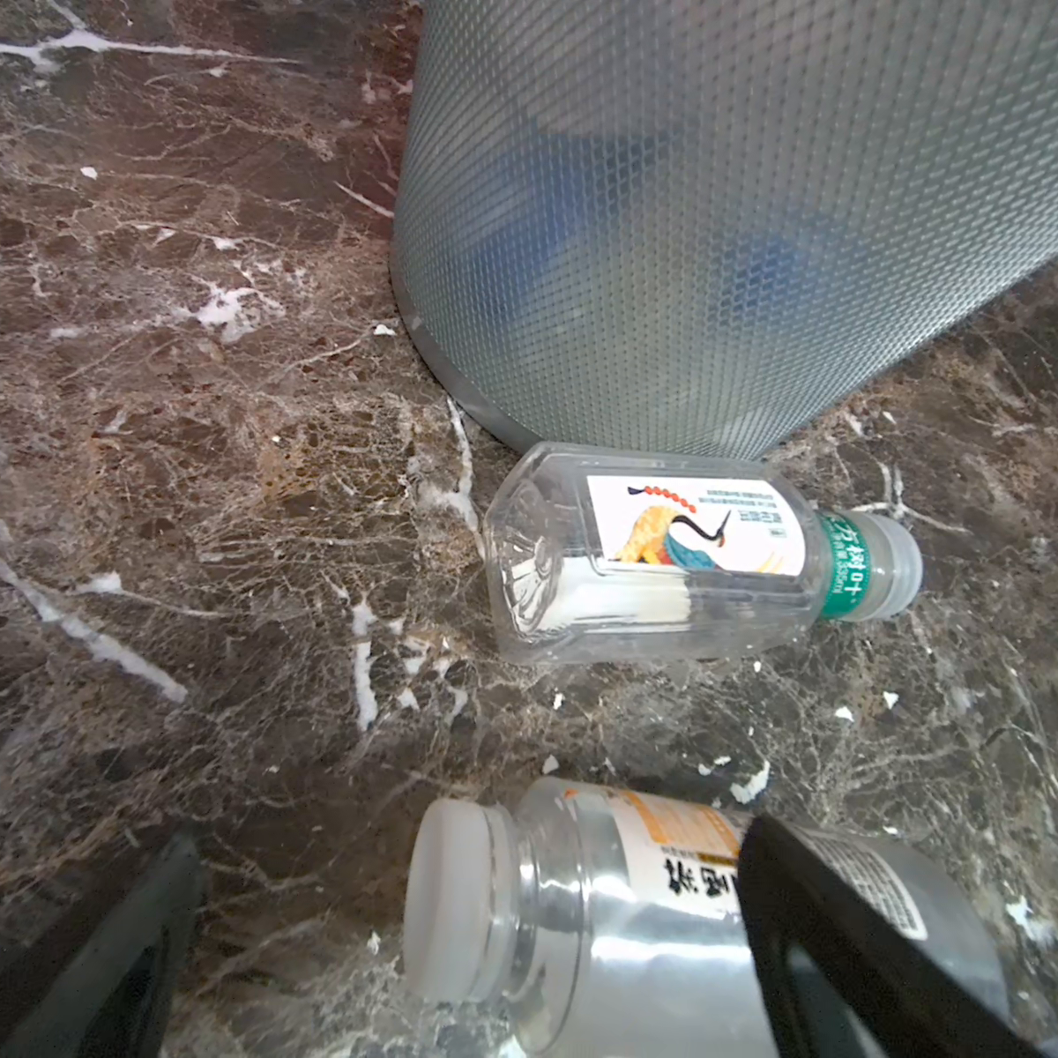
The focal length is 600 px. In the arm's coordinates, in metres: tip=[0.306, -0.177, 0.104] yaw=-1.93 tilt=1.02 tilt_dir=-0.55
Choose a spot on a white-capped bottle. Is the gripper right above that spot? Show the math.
White-capped bottle: at (648, 556)
Spot straight below the gripper: (363, 865)
Error right in the picture ≈ 0.065 m
Error up in the picture ≈ 0.070 m
Picture right, in the arm's axes = (cos(yaw), sin(yaw)) = (cos(-1.93), sin(-1.93)) = (-0.352, -0.936)
Picture up, in the arm's axes = (-sin(yaw), cos(yaw)) = (0.936, -0.352)
Move = error right × picture right + error up × picture up = 0.065 × (-0.352, -0.936) + 0.070 × (0.936, -0.352) = (0.043, -0.085) m
Target = tip + move = (0.306, -0.177) + (0.043, -0.085) = (0.349, -0.262) m
Distance to move = √(0.043² + (-0.085)²) = 0.095 m
Lined up (within 0.02 m)? 0.095 ≥ 0.02, so no
